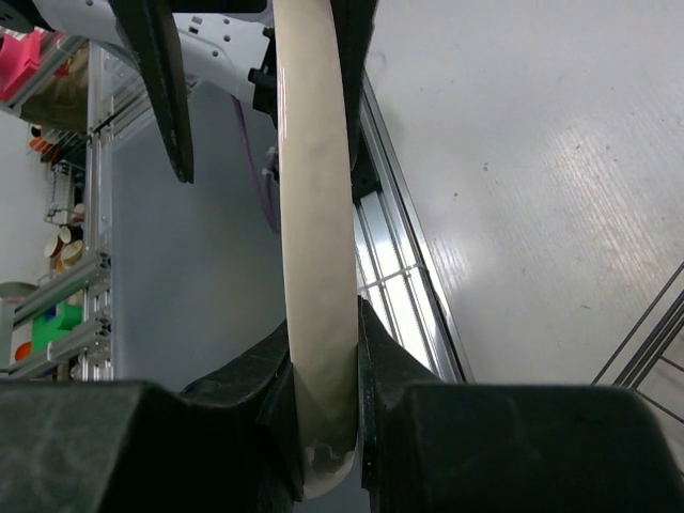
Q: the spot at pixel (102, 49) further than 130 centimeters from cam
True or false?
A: False
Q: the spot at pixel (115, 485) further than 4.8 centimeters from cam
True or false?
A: False
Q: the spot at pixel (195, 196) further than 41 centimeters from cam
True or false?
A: True
